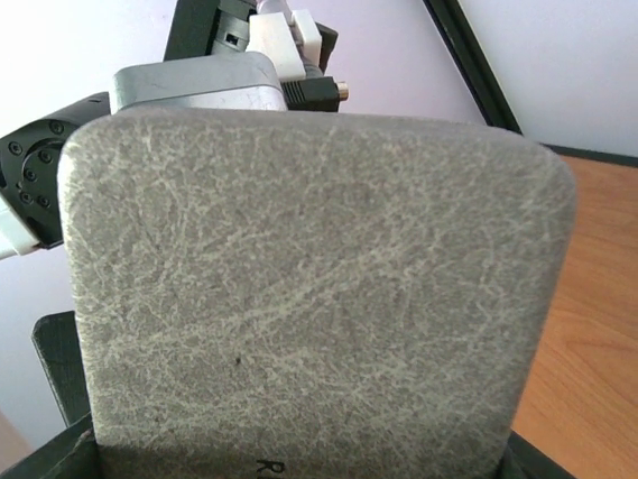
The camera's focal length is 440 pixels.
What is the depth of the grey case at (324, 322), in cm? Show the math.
Actual size ≈ 6.9 cm
Opposite edges: (77, 322), (543, 322)
Size in pixels = 543 - 77 = 466 px
Distance from the camera = focal length * actual size / size in pixels = 440 * 6.9 / 466 = 6.5 cm
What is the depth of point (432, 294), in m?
0.06
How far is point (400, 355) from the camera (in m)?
0.06
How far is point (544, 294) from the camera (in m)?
0.06
